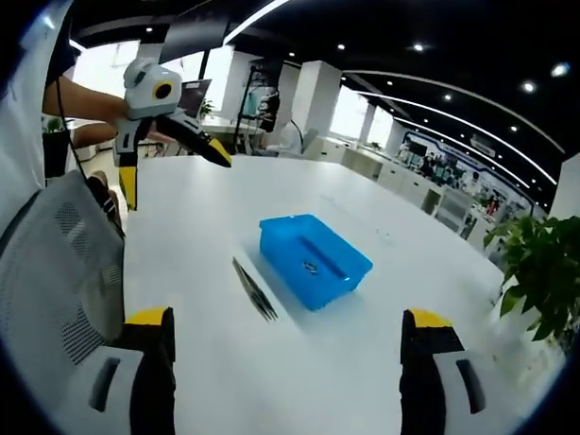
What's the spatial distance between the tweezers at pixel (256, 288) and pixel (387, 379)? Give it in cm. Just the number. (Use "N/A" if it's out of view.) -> 22.6
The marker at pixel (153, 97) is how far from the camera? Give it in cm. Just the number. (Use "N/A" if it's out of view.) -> N/A
